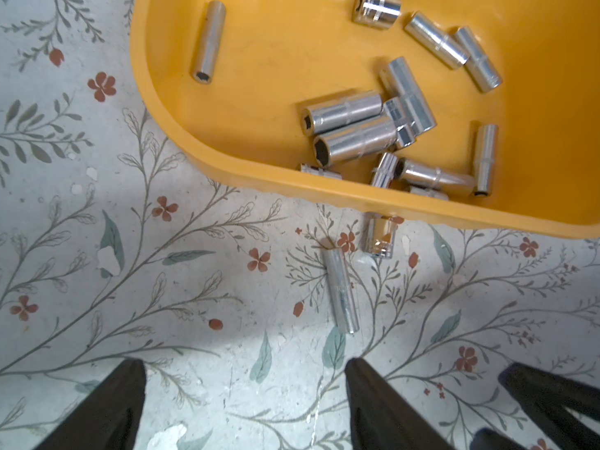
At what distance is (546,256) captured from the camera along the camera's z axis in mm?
223

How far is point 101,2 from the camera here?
0.150 m

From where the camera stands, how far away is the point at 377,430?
80 millimetres

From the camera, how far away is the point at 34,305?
12.5cm

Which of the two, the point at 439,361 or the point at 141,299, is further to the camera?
the point at 439,361

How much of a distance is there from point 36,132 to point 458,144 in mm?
265

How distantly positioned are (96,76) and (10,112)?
51 mm

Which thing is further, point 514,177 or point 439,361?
point 514,177

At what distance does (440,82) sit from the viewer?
208mm

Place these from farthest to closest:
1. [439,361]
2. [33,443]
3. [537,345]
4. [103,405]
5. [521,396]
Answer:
[537,345]
[439,361]
[521,396]
[33,443]
[103,405]

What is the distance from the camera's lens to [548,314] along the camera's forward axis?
21.8cm

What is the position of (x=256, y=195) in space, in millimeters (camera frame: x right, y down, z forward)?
(-28, -17, 167)

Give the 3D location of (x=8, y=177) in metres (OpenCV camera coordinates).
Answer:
(-0.160, -0.025, 0.126)

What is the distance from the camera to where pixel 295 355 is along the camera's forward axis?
0.541 feet

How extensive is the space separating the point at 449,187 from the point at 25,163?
254mm

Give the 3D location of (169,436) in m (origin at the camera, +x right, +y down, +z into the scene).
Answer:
(-0.070, 0.105, 0.140)

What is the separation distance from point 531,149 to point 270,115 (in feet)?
0.568

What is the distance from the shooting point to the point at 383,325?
0.182 meters

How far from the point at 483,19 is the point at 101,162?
0.271 metres

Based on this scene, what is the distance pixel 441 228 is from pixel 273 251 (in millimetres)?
113

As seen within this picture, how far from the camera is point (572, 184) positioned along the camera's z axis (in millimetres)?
186

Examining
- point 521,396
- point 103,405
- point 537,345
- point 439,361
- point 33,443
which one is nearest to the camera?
point 103,405

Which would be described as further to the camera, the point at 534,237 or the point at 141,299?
the point at 534,237
